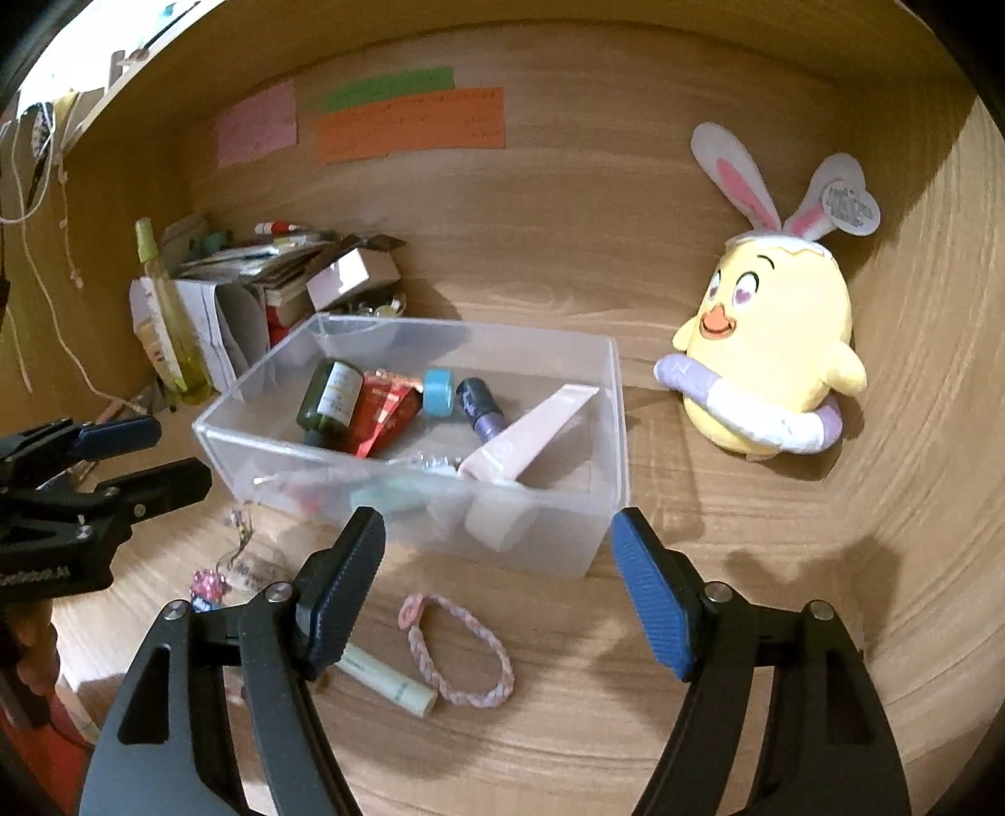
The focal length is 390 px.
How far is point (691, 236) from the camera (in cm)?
30.3
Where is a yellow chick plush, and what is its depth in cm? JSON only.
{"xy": [765, 346], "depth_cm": 20.7}
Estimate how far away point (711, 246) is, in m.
0.30
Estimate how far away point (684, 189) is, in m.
0.28
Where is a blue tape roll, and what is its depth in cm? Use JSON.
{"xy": [438, 383], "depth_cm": 29.5}
